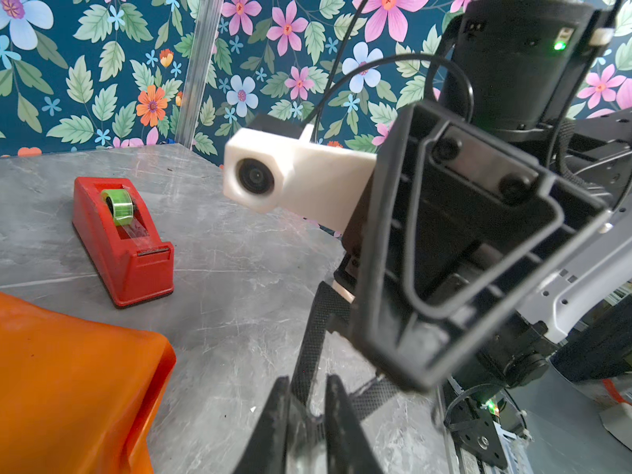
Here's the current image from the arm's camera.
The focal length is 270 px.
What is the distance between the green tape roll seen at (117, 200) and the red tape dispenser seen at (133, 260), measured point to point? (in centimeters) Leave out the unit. 8.5
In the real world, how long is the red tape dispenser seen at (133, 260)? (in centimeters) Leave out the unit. 16.0
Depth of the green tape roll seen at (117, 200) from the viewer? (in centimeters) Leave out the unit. 30.5
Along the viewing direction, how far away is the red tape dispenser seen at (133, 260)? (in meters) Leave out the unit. 0.267
